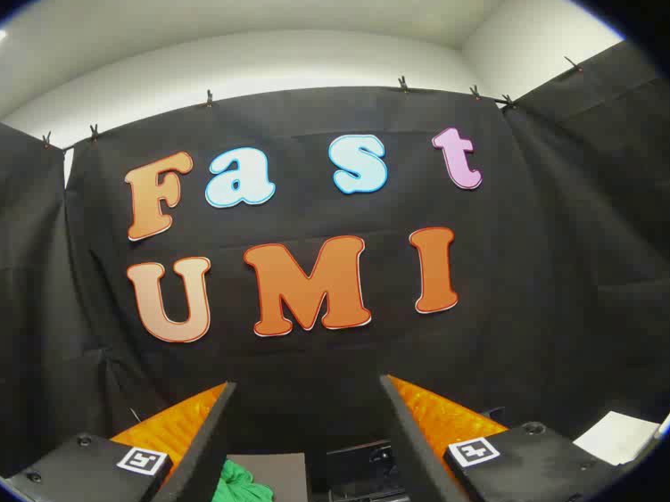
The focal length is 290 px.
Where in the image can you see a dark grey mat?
(271,480)

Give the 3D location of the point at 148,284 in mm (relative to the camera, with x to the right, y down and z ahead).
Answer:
(-642, 127, 859)

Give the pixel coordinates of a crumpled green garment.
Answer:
(237, 499)

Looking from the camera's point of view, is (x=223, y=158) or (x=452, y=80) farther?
(x=452, y=80)

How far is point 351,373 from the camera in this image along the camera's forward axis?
898 millimetres

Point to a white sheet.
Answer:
[615,435]

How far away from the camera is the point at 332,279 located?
917mm

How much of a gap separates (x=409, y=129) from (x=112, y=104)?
1386 mm

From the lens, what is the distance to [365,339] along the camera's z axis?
2.997 feet

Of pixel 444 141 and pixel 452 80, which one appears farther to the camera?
pixel 452 80

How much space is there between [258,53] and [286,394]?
1.676 m

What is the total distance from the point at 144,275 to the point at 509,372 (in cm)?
146.0

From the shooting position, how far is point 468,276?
3.159ft

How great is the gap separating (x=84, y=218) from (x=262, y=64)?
3.547ft

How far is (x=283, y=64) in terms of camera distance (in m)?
1.048

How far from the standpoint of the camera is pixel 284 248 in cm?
91.3

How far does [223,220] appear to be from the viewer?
35.71 inches

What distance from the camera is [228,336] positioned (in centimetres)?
87.8

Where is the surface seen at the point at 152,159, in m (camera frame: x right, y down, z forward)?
(-0.681, -0.419, 0.906)

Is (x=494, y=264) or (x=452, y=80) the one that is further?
(x=452, y=80)
